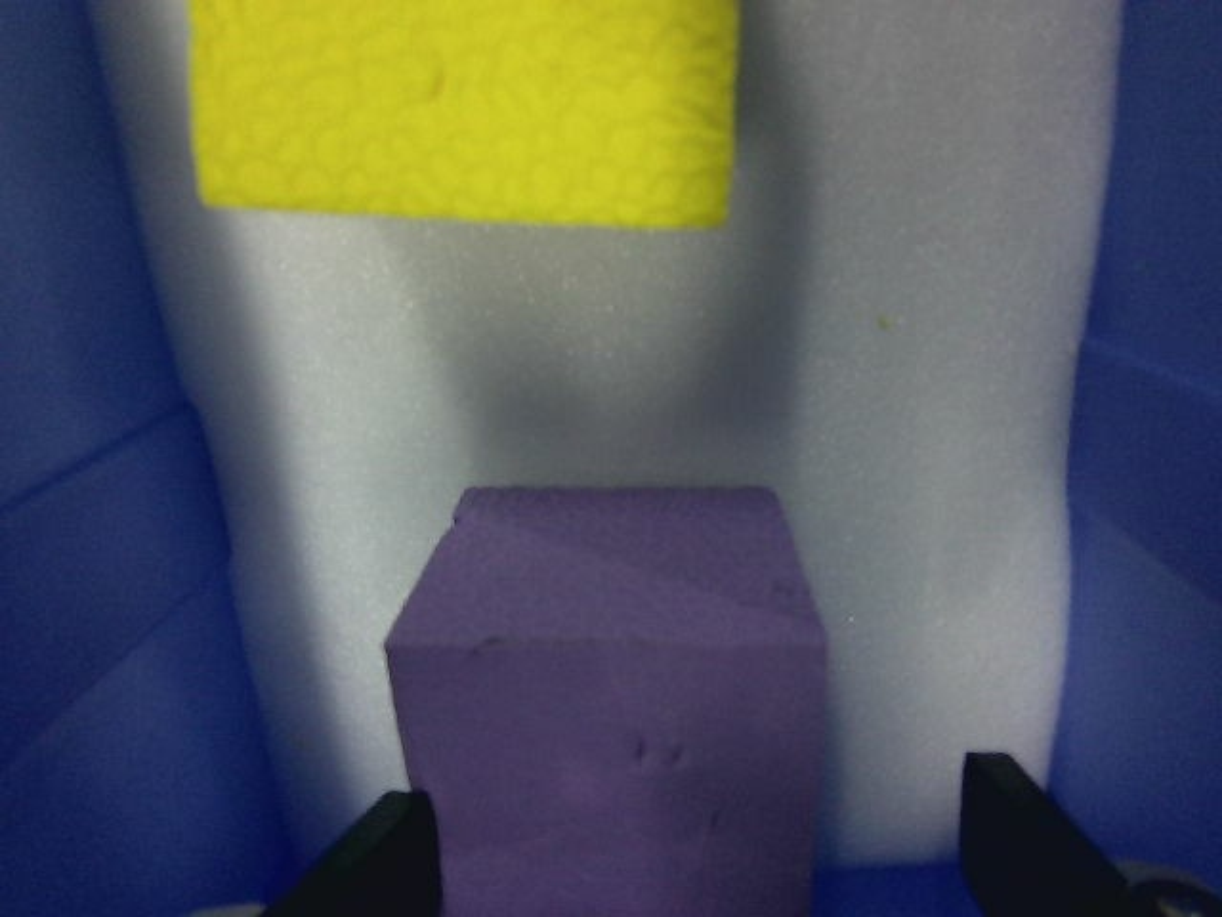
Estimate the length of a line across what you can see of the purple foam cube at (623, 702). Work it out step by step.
True size ≈ 6.2 cm
Edge pixels: (394, 702), (825, 702)
Apparent size = 825 − 394 = 431 px
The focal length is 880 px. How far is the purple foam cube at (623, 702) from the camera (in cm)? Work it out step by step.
Depth = focal length × true size ÷ apparent size = 880 × 6.2 ÷ 431 = 12.7 cm
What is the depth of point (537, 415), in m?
0.173
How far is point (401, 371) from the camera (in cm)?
17.0
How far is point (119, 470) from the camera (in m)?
0.152
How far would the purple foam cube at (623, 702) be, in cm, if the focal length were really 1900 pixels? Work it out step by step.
Depth = focal length × true size ÷ apparent size = 1900 × 6.2 ÷ 431 = 27.3 cm
